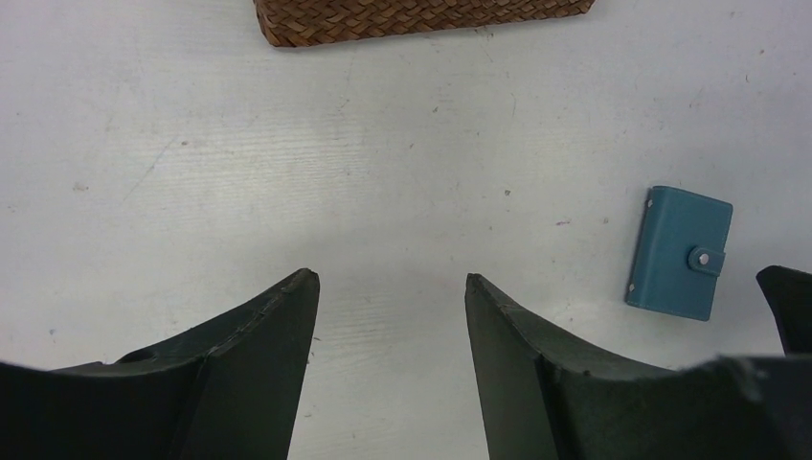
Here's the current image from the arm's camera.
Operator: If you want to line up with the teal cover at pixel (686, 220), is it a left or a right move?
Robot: Confirmed: right.
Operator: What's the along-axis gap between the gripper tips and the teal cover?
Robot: Estimated 14.8 cm.
